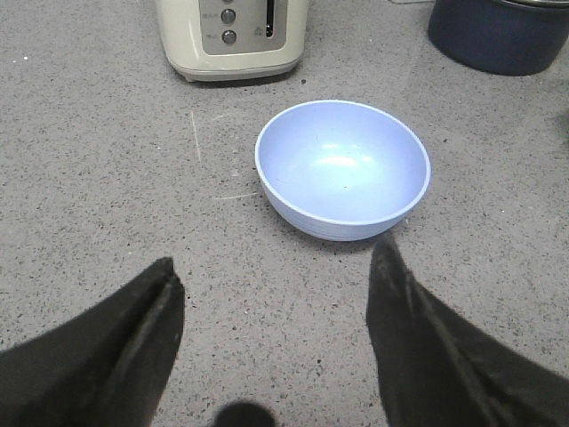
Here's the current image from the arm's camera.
<question>The gripper should steer clear of the toaster. Does that mean moving down or up in the image?</question>
<answer>Down.</answer>
<question>relative to the toaster, is the blue bowl at <344, 169> left or right in the picture?</question>
<answer>Right.</answer>
<question>If the robot picked up the toaster and carried it over to the blue bowl at <344, 169>, would it move up or down in the image?</question>
<answer>Down.</answer>
<question>Would the fingertips go beyond being level with the blue bowl at <344, 169> if the gripper moved 20 cm the way it points? Answer yes or no.</question>
<answer>No.</answer>
<question>Is a 17 cm forward movement of the gripper going to overshoot the toaster with the fingertips? Answer yes or no.</question>
<answer>No.</answer>
